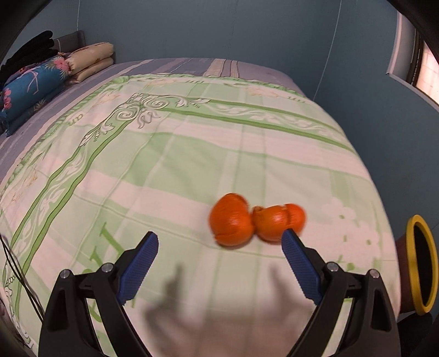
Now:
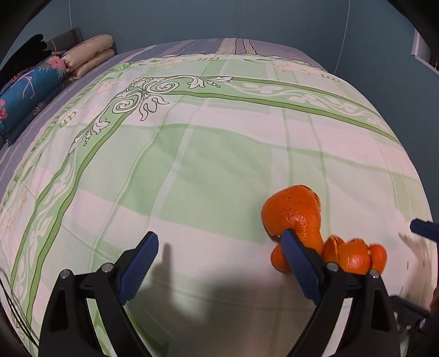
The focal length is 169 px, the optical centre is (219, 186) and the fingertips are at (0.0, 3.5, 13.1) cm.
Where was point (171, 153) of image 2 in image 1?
[158, 151]
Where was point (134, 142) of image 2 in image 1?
[133, 142]
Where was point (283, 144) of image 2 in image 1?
[237, 149]
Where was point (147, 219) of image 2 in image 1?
[140, 188]
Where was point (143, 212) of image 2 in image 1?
[138, 184]
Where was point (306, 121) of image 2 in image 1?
[259, 134]
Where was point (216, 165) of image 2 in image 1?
[187, 159]
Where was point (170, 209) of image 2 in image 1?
[155, 183]
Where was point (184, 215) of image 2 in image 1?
[164, 186]
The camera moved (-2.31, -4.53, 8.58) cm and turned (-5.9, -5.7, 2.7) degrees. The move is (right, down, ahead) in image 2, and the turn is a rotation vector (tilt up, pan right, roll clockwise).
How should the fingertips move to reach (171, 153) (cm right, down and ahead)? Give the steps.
Match in image 1: (158, 151)
Lens distortion: too large to triangulate
Depth ~ 18.2 cm
Right of the camera ~ -5.4 cm
Down from the camera ~ -3.7 cm
Offset = (right, down, depth) - fingertips = (-5.4, -3.7, 18.2) - (0.0, 3.5, 13.1) = (-5.4, -7.2, 5.1) cm
If I closed now, would that point be between the fingertips? no
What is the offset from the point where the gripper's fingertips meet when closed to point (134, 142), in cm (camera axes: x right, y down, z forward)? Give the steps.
Match in image 1: (133, 142)
Lens distortion: too large to triangulate
Depth ~ 19.8 cm
Right of the camera ~ -11.3 cm
Down from the camera ~ -5.9 cm
Offset = (right, down, depth) - fingertips = (-11.3, -5.9, 19.8) - (0.0, 3.5, 13.1) = (-11.3, -9.4, 6.7) cm
If I closed now, would that point be between the fingertips? no
